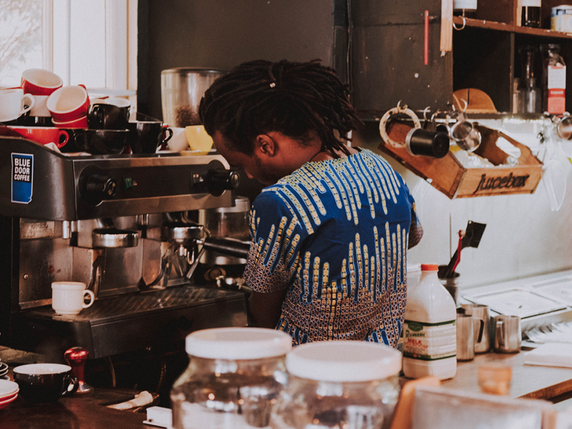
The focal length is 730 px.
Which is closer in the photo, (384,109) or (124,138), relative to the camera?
(124,138)

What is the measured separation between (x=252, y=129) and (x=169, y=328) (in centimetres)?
67

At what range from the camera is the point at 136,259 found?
225 centimetres

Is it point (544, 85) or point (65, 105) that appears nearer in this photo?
point (65, 105)

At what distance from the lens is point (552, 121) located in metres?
3.10

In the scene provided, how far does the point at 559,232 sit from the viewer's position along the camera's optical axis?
3847 millimetres

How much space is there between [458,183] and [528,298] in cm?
85

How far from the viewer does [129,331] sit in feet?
6.36

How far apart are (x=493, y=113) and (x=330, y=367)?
7.21 ft

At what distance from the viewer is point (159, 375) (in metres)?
2.24

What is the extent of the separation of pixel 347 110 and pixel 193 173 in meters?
0.58

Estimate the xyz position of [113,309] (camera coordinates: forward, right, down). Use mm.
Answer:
(1997, -467, 259)

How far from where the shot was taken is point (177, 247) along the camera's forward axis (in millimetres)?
2304

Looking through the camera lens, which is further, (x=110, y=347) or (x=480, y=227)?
(x=480, y=227)

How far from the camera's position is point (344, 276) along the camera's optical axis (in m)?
1.63

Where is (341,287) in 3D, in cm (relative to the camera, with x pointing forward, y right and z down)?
(164, 13, 16)

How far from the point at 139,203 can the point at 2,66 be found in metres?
0.98

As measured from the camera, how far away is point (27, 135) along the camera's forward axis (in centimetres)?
195

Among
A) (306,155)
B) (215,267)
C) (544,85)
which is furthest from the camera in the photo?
(544,85)

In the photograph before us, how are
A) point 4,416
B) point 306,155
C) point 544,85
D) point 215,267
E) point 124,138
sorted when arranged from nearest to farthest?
point 4,416
point 306,155
point 124,138
point 215,267
point 544,85

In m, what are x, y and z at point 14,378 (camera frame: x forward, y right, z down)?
(1.71, -0.63, 0.38)

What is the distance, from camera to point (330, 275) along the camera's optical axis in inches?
64.3

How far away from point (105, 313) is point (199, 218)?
619mm
